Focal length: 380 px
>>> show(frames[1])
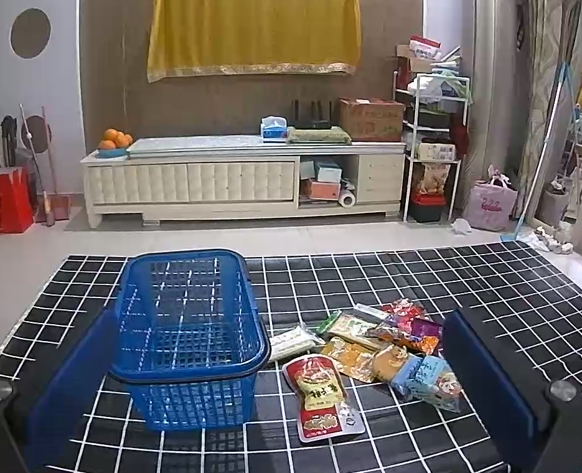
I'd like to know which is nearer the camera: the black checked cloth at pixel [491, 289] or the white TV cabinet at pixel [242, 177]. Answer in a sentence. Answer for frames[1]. The black checked cloth is closer.
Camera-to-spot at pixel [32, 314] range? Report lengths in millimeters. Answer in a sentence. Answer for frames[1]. The depth is 574 mm.
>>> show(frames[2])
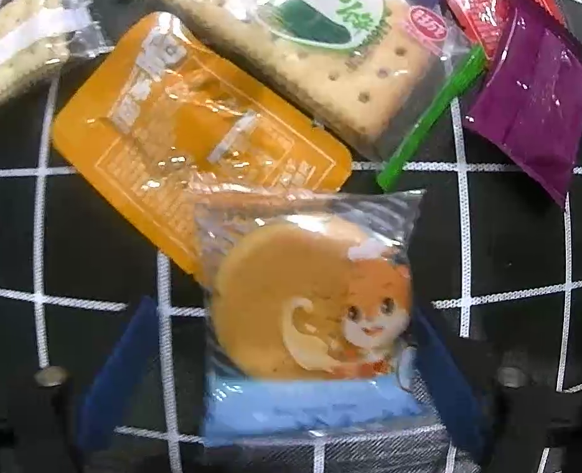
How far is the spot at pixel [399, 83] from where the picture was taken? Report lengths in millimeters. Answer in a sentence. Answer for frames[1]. That's 2050 mm.
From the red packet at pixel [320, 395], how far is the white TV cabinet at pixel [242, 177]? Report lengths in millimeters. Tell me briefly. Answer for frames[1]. ~1552 mm
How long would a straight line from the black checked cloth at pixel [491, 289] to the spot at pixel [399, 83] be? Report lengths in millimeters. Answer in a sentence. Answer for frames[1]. That's roughly 1696 mm.
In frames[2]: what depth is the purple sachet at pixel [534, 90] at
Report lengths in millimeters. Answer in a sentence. That's 111 mm.
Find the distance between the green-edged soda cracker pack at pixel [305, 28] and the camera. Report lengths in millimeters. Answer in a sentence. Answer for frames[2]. The camera is 103 mm from the green-edged soda cracker pack at pixel [305, 28].
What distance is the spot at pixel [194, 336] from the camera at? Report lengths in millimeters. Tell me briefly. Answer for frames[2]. Approximately 113 mm.
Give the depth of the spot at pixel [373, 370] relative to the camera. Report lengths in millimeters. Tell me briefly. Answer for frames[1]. About 514 mm.
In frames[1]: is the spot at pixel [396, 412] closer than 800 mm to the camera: yes
